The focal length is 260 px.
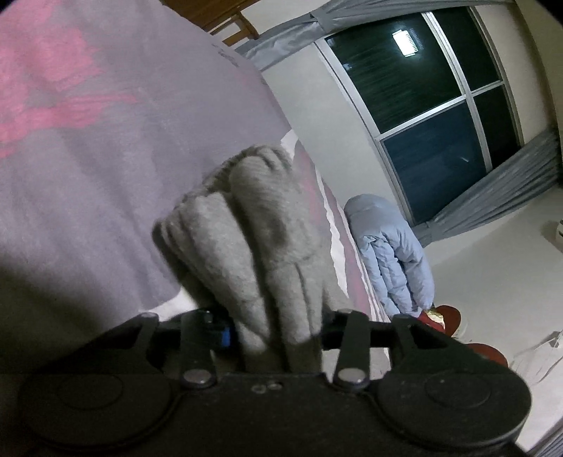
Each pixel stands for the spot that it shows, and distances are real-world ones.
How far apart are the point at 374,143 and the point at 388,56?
658 mm

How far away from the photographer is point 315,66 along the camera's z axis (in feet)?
4.493

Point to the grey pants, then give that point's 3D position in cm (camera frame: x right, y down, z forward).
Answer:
[253,246], at (-1.0, 0.3, 11.4)

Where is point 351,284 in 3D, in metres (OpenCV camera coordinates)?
(0.135, 0.082, 0.460)

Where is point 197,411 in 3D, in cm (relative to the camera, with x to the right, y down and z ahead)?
(-1.7, 3.8, 4.6)

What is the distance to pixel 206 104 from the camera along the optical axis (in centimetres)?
21.4

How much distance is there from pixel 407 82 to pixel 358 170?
2.511 ft

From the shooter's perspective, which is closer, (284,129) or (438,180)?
(284,129)

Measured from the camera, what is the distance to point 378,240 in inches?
36.15

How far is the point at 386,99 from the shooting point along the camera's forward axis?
1485 millimetres

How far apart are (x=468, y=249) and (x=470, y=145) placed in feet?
3.016

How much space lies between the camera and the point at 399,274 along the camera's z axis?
3.207 feet

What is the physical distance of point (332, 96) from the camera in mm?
1464

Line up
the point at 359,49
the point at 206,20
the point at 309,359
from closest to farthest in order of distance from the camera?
the point at 309,359
the point at 206,20
the point at 359,49

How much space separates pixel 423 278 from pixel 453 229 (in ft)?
3.718

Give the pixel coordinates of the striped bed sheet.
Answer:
[88, 141]

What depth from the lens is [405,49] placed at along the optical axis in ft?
4.251

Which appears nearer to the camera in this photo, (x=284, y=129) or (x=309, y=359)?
(x=309, y=359)

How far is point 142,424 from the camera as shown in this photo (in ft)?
0.126
